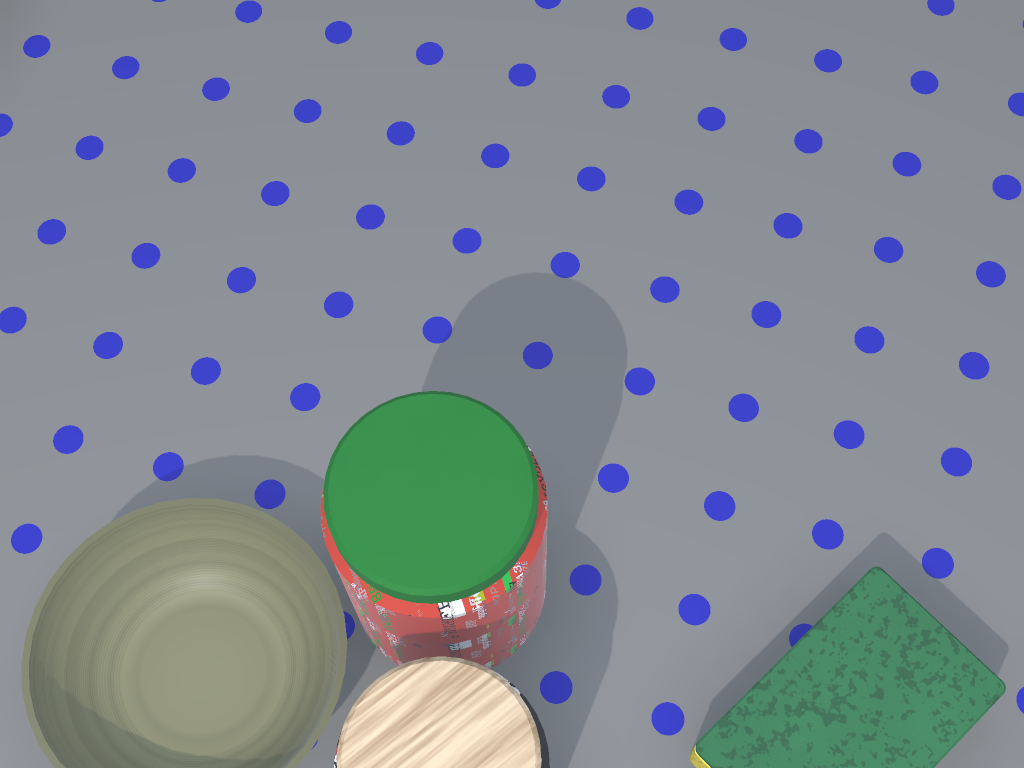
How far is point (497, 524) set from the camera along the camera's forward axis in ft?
1.779

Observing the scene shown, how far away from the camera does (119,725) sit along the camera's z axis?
64.3cm

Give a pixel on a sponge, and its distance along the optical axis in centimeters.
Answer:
(858, 692), 62.0 centimeters

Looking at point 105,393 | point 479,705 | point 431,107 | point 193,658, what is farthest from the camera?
point 431,107

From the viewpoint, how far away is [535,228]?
0.740 metres

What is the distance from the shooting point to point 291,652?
0.655 m

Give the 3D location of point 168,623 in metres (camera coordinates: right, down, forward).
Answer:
(-0.151, 0.105, 0.663)

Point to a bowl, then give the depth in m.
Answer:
(185, 643), 0.660 m

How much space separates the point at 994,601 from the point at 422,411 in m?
0.281

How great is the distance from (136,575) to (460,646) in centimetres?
15.8

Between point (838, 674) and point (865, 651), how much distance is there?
0.015 meters

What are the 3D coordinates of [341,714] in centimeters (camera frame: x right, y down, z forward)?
(-7.3, 14.2, 65.1)

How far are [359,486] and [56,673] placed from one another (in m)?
0.182

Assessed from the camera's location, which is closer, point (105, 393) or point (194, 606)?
point (194, 606)

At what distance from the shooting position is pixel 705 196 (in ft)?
2.446

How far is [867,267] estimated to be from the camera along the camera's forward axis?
72.9 centimetres

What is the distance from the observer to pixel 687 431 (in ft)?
2.291

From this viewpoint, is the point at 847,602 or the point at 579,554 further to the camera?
the point at 579,554

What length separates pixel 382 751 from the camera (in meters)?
0.535
